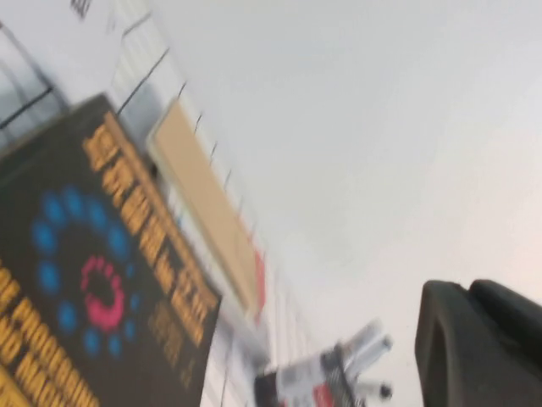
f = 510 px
The distance between the lens and the spot at x=32, y=84 is 36 centimeters.
Measured from the camera, the closer of the spot at x=427, y=258 and the pen holder at x=292, y=386 is the pen holder at x=292, y=386.
Along the camera's viewing axis, the spot at x=378, y=23 is 76 centimeters out.
